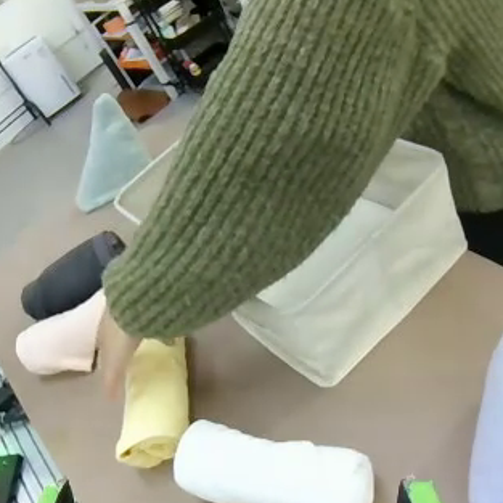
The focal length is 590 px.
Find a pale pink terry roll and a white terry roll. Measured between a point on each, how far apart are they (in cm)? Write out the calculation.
Pale pink terry roll: at (57, 344), depth: about 86.5 cm
White terry roll: at (317, 486), depth: about 54.5 cm
Gap across the image: about 36.8 cm
Depth gap = 86.5 - 54.5 = 32.0 cm
Distance = sqrt(gap across the image^2 + depth gap^2) = sqrt(36.8^2 + 32.0^2) = 48.8 cm
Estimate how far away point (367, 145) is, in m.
0.406
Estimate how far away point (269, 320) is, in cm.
64.8
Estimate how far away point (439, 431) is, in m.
0.599
